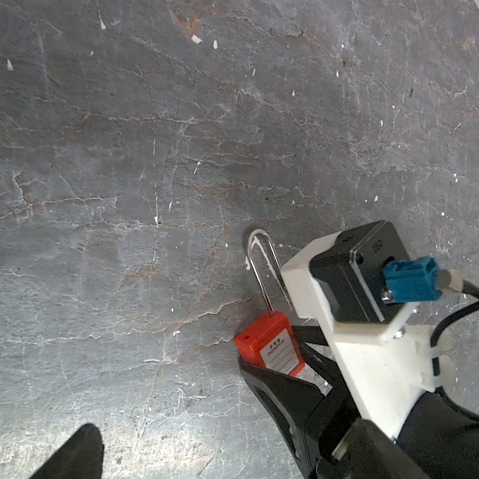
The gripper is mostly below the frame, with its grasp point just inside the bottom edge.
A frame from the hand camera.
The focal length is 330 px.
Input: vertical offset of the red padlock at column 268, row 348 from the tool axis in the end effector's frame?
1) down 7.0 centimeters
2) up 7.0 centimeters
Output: 1
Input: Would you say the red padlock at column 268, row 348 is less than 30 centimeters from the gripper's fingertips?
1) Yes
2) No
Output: 1
